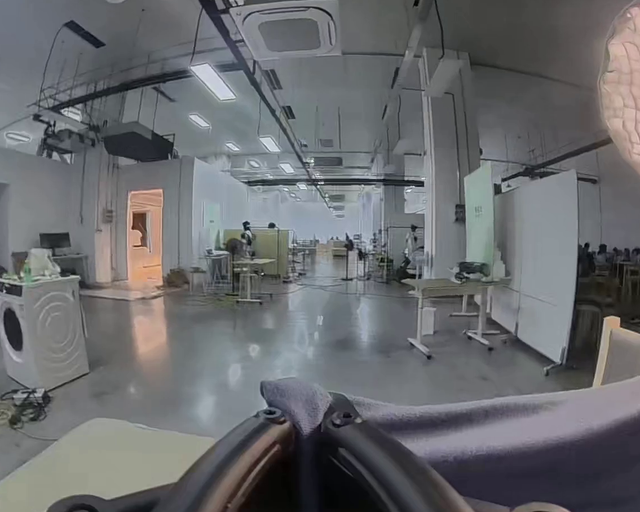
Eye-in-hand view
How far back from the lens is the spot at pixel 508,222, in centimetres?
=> Approximately 355.3 centimetres
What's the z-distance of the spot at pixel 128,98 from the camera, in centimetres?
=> Approximately 580.9 centimetres
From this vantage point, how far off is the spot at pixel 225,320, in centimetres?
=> Approximately 440.8 centimetres
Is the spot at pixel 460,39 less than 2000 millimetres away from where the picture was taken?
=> No
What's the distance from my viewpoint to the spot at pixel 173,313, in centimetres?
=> Approximately 459.5 centimetres
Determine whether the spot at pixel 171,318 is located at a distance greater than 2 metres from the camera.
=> Yes
